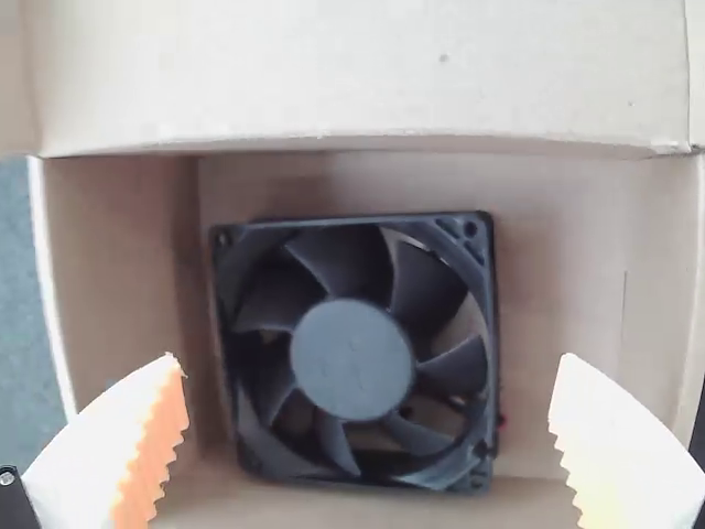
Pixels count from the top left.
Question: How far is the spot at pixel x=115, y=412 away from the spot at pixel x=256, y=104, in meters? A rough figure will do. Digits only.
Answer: 0.07

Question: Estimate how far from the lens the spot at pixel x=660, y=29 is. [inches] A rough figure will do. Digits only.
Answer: 4

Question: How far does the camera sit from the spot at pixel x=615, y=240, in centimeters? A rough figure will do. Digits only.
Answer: 20

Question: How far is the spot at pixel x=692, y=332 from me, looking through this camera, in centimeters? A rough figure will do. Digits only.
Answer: 12

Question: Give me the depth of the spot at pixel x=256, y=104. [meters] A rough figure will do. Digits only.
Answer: 0.13

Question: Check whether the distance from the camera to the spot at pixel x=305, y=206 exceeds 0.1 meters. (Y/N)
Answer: Y

